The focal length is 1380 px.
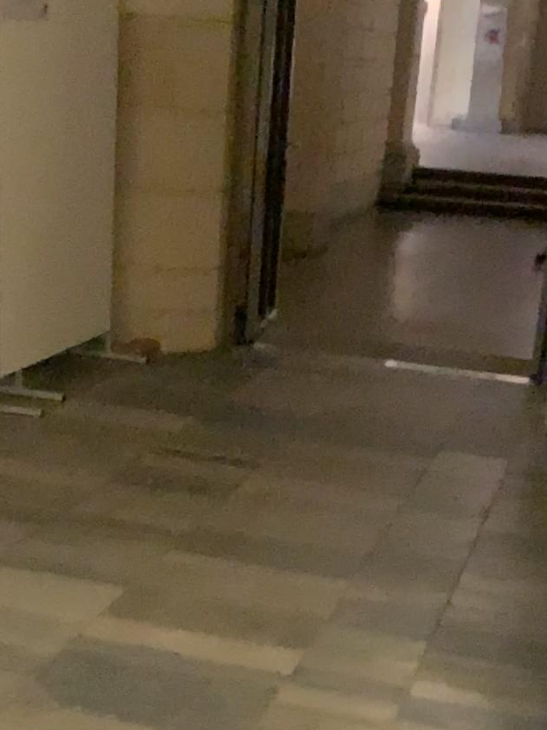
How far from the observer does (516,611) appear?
403 cm

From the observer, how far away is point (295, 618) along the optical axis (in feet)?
12.7

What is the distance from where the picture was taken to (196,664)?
3.52 m

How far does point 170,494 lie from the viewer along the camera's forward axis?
4.85 meters

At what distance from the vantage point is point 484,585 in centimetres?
422
